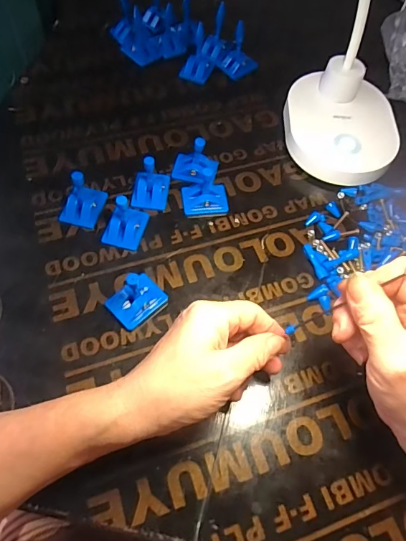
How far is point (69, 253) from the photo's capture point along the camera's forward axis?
374 mm

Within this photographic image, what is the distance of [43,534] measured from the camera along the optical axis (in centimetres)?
46.5

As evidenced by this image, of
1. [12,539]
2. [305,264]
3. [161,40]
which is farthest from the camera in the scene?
[161,40]

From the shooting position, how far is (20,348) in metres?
0.33

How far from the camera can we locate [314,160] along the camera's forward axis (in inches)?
16.74

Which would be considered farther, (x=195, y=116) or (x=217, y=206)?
(x=195, y=116)

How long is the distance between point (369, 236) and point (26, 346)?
331 millimetres

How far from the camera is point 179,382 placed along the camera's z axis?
241 millimetres

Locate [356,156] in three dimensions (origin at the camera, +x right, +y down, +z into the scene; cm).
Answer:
(16.0, -11.9, 42.4)

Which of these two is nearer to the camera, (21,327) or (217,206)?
(21,327)

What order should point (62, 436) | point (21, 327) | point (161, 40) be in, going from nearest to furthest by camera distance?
point (62, 436) < point (21, 327) < point (161, 40)

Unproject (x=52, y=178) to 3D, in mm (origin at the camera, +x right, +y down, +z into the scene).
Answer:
(-154, -94, 414)

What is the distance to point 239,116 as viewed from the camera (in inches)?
18.74

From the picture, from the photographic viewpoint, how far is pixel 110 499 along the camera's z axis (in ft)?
0.92

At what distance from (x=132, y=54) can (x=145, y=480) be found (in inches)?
18.94

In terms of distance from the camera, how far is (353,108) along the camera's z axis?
45.5 cm

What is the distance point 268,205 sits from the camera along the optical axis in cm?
41.5

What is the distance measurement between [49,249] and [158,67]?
0.944 ft

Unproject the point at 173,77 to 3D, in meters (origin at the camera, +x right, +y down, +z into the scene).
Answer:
(-0.036, -0.241, 0.507)

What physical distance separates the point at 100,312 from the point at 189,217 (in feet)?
0.42

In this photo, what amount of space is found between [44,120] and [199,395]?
0.37 metres

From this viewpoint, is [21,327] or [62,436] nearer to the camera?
[62,436]

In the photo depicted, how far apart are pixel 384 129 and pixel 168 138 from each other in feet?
0.78
